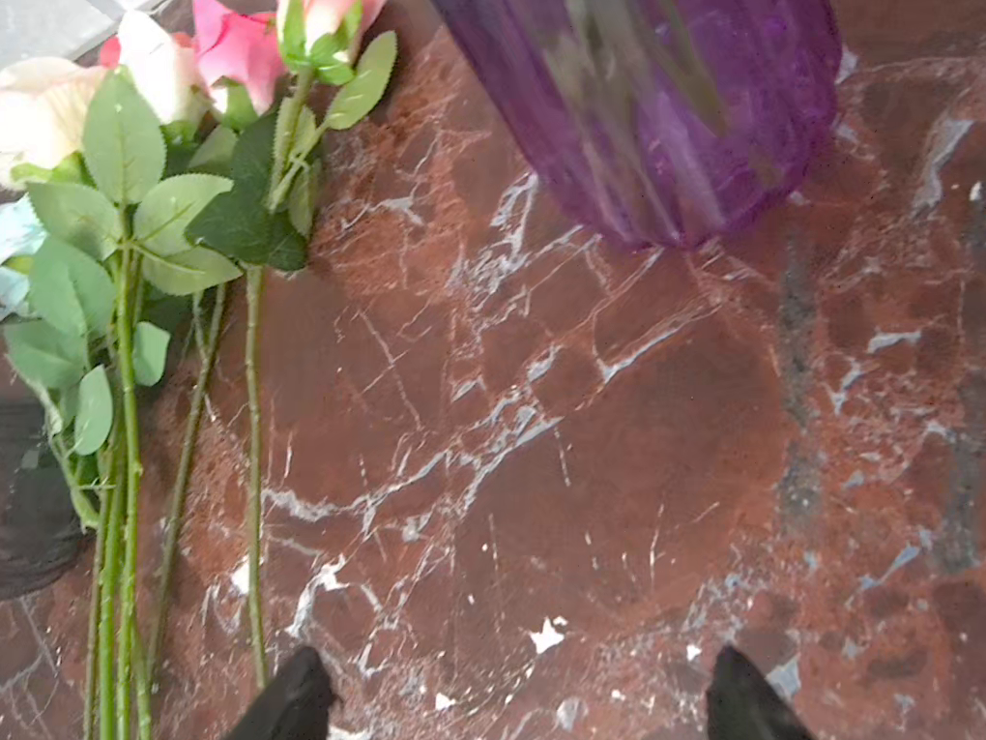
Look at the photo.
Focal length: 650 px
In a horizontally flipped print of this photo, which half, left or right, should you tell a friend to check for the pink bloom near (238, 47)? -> Right
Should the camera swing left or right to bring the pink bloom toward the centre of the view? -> Left
